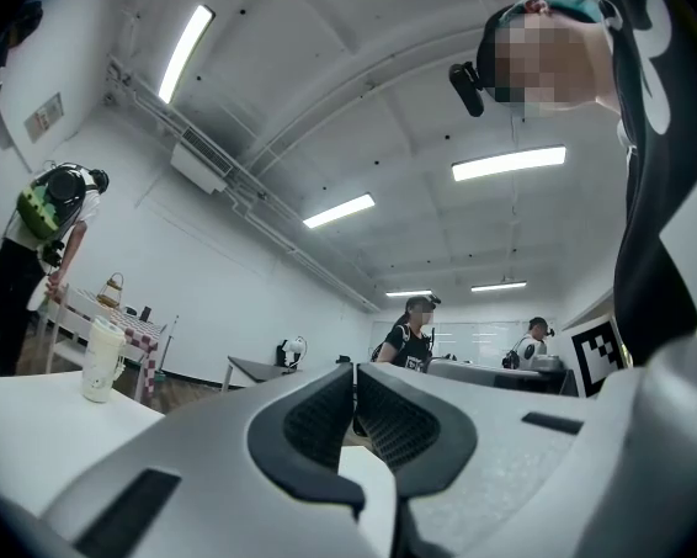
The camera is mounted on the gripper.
- Tell me if the point at column 523, row 228 is farther away than the point at column 331, row 360.
= no
- The point at column 314, row 230 and the point at column 211, row 317: distance (feet)? Digits only.
= 7.3
- Distance of the point at column 211, row 317 from the lens (feet)? Digits only.
= 8.2
- Along the optical axis, what's the offset from the point at column 224, row 324 to the point at column 271, row 318 (feet)? Digits only.
= 2.3
- Find the depth of the point at column 382, row 197. Use feet. Digits only.
= 9.7
